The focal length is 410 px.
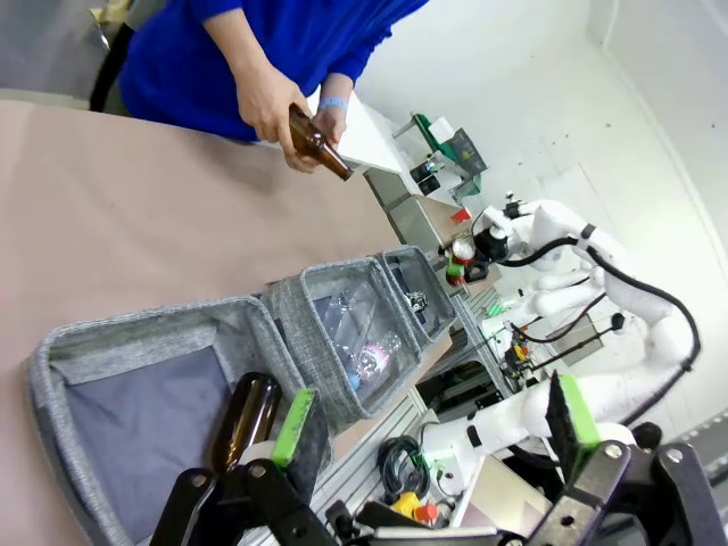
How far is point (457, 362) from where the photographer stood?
2.082 meters

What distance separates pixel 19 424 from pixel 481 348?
1863mm

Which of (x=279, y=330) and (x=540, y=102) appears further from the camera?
(x=540, y=102)

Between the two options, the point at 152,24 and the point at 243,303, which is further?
the point at 152,24

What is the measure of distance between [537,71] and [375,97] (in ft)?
4.913

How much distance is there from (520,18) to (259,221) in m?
2.464

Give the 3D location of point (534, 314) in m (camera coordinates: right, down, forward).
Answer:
(0.908, 0.189, 2.074)

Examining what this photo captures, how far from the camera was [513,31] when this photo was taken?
2283mm

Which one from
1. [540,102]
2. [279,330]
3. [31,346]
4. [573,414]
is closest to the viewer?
[573,414]

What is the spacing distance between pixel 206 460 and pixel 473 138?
3.378 meters

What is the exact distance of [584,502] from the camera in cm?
6.7

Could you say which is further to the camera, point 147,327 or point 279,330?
point 279,330

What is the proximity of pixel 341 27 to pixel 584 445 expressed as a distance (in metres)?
0.756

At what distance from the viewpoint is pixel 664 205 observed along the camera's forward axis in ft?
8.675

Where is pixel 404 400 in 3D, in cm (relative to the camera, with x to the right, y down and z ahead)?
(10.9, 33.0, 108.1)

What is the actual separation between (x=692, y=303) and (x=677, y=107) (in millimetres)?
1576

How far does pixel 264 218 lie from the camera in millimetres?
713

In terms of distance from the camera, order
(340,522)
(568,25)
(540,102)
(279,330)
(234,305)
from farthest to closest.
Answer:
(540,102) → (568,25) → (340,522) → (279,330) → (234,305)

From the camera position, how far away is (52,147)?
392mm

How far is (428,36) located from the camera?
6.902 feet

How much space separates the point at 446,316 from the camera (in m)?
1.070

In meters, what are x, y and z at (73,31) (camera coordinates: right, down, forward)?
(-1.451, -1.237, 1.410)

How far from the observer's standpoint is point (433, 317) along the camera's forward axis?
107.7cm
